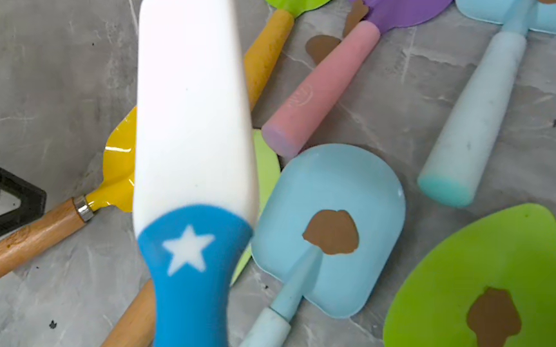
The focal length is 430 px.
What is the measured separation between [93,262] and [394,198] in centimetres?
20.2

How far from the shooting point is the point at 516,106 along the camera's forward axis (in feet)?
0.903

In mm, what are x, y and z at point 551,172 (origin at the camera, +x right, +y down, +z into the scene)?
(135, -2, 260)

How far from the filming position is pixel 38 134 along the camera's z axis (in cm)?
35.0

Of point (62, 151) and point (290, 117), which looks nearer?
point (290, 117)

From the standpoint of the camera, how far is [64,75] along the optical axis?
0.368 metres

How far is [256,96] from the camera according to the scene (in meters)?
0.290

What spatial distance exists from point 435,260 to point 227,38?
162 millimetres

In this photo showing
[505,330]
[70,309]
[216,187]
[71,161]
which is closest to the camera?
[216,187]

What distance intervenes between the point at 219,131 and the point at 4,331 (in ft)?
0.915

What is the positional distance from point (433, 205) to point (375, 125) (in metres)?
0.055

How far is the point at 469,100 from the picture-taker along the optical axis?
257mm

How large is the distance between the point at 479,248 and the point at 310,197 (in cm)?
8.5

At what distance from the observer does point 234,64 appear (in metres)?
0.131

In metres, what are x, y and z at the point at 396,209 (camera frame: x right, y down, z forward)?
(0.059, 0.017, 0.251)

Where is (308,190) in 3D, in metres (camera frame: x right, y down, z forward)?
(0.016, 0.009, 0.270)

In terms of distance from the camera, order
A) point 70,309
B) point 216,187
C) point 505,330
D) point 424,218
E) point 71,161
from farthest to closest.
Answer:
point 71,161
point 70,309
point 424,218
point 505,330
point 216,187

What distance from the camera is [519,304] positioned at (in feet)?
0.772

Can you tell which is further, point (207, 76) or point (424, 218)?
point (424, 218)

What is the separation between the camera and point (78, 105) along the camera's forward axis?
35.2cm

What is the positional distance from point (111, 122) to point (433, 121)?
0.231 metres

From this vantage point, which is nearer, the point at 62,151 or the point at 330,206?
the point at 330,206

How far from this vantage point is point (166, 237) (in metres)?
0.103
